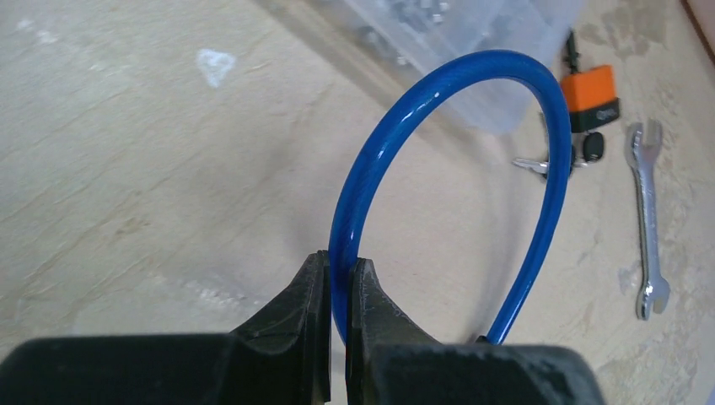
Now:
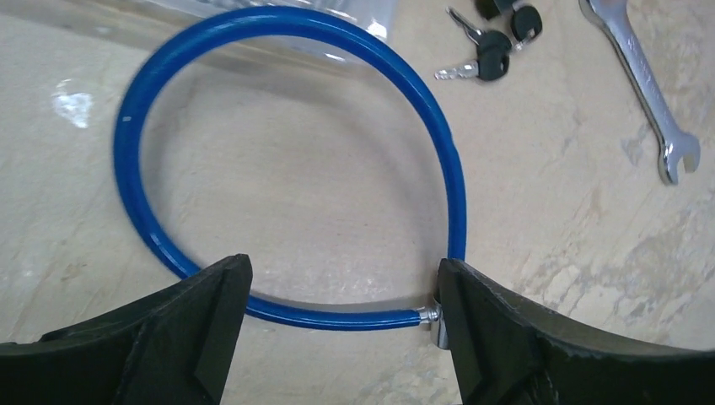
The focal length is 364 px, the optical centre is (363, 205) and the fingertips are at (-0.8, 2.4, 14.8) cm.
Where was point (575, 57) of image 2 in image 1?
[610, 188]
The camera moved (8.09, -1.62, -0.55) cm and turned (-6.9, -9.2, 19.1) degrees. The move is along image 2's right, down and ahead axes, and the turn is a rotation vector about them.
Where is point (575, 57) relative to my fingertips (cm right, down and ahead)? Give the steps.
In image 1: (610, 188)
Lens distortion: small
Corrected for the turn = (610, 188) rotated by (6.9, 9.2, -19.1) degrees = (683, 34)
Shift in x = 683 - 575 = 108 px
Pixels from centre = 683 - 363 = 320 px
Depth = (focal length × move right - pixels from centre × move ahead) / shift = (364 × 8.09 - 320 × (-0.55)) / 108 = (2944.76 - (-176)) / 108 = 3120.76 / 108 = 28.9 cm
Right of the camera ≈ 17.1 cm
Down from the camera ≈ -11.9 cm
From the fingertips = (right, down, depth) - fingertips = (17.1, -11.9, 28.9) - (-0.8, 2.4, 14.8) = (17.9, -14.3, 14.1) cm
Between the fingers? no
